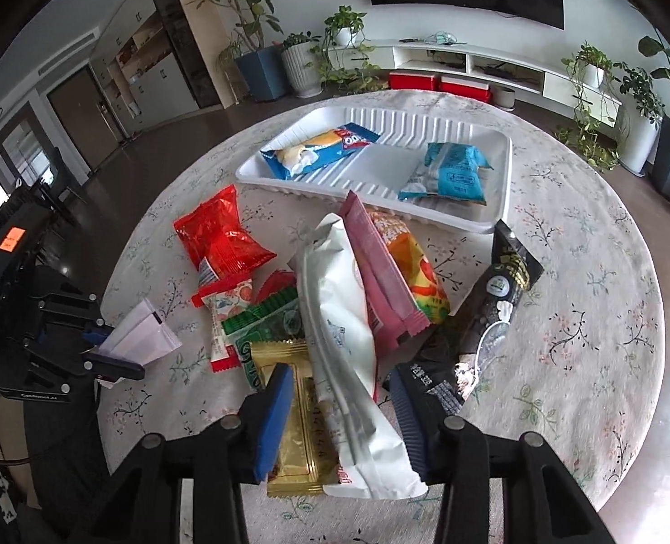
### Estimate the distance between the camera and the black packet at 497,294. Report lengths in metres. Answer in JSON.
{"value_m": 0.135}

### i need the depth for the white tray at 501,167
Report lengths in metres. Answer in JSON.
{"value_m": 0.220}

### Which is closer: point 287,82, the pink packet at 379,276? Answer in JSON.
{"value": "pink packet at 379,276"}

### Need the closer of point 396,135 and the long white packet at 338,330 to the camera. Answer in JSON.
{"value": "long white packet at 338,330"}

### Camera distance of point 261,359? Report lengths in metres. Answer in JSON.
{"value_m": 0.143}

